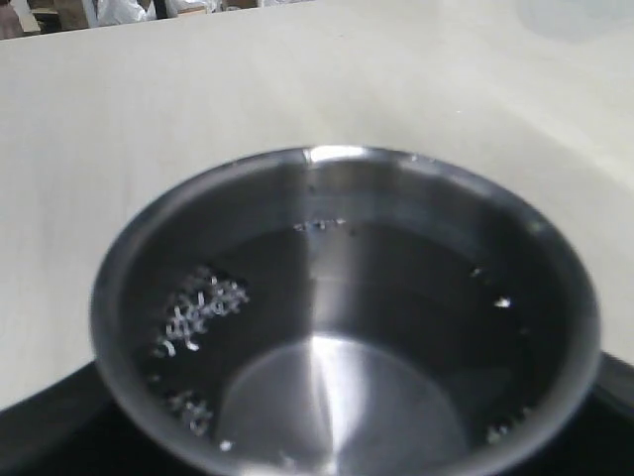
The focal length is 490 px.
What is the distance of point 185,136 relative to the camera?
0.946ft

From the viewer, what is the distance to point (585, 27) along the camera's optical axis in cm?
42.1

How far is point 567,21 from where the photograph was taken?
0.437 metres

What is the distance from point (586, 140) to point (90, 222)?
0.843ft

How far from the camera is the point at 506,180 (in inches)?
9.39

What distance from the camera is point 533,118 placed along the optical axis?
0.950 ft

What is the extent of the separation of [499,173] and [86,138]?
0.233 meters

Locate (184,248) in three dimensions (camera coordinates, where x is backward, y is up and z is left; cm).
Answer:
(-11.3, -0.7, 3.0)

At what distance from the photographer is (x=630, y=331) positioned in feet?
0.538

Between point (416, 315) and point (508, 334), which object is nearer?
point (508, 334)

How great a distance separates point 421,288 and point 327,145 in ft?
0.510

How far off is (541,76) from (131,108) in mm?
278

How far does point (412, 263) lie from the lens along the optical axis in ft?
0.425

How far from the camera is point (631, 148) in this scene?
0.850ft

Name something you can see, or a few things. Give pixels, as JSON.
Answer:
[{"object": "cup", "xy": [348, 297]}]

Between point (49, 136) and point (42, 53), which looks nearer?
point (49, 136)

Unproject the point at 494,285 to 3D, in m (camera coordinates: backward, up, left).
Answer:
(-0.114, -0.016, -0.041)

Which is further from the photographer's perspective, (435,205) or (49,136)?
(49,136)
